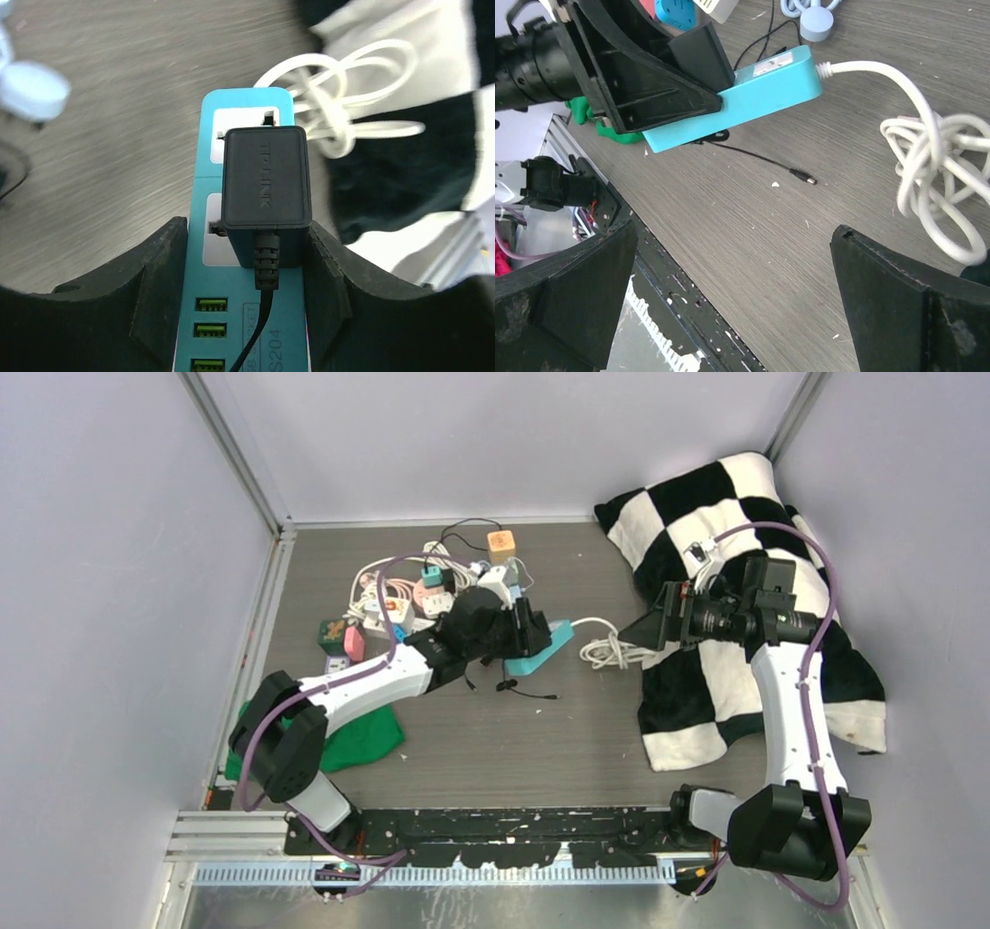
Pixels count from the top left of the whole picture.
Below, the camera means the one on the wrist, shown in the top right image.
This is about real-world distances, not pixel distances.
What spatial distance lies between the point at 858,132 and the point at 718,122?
168 mm

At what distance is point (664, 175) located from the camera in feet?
1.83

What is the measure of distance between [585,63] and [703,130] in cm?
10.0

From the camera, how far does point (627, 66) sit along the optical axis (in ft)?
0.80

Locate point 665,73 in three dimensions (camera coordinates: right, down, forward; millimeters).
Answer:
(-56, -82, 243)

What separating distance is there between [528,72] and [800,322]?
1.183 feet

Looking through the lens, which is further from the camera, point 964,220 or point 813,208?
point 813,208

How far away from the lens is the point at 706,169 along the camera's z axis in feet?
1.64

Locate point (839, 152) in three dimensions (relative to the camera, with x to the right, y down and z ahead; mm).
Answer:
(109, -37, 376)

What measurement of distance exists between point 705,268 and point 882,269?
1.329 feet

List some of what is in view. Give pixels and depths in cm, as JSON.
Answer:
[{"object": "thin black lead", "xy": [800, 175], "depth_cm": 40.2}, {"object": "strip", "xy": [748, 101], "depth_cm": 26.9}]

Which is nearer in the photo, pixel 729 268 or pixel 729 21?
pixel 729 268

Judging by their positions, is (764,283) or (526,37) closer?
(526,37)

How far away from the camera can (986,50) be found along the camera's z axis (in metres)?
0.30

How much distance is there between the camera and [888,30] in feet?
1.17

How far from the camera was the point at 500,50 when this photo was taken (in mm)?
256

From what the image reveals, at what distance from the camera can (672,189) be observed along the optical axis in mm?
541

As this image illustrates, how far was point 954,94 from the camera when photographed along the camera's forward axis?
312 millimetres
